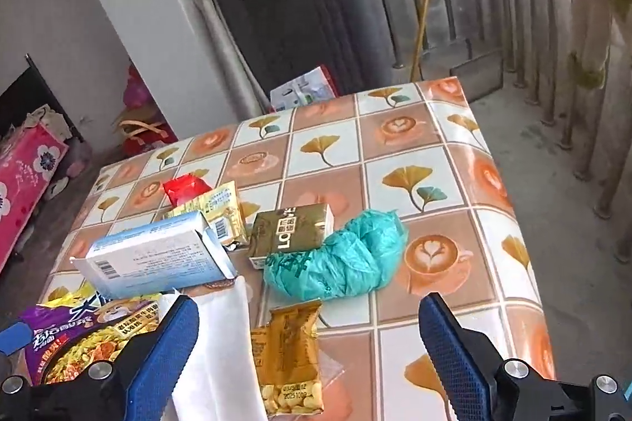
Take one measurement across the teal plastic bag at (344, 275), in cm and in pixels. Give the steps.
Actual size ≈ 5.0 cm
Endpoints: (327, 236), (355, 297)
Apparent size = sqrt((355 - 327)^2 + (297 - 236)^2) = 67 px
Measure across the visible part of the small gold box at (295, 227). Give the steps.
Actual size ≈ 8.1 cm
Endpoints: (249, 243), (332, 216)
Apparent size = sqrt((332 - 249)^2 + (243 - 216)^2) = 87 px
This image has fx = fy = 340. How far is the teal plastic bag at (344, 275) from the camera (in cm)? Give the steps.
Depth = focal length * actual size / apparent size = 340 * 5.0 / 67 = 25.4 cm
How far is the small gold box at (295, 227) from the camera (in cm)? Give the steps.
Depth = focal length * actual size / apparent size = 340 * 8.1 / 87 = 31.7 cm
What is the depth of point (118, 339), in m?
0.24
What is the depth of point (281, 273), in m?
0.26
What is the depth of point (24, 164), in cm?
162.8
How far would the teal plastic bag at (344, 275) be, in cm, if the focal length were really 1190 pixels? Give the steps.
Depth = focal length * actual size / apparent size = 1190 * 5.0 / 67 = 88.8 cm
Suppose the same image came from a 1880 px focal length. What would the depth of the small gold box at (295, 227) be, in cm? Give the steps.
Depth = focal length * actual size / apparent size = 1880 * 8.1 / 87 = 175.0 cm
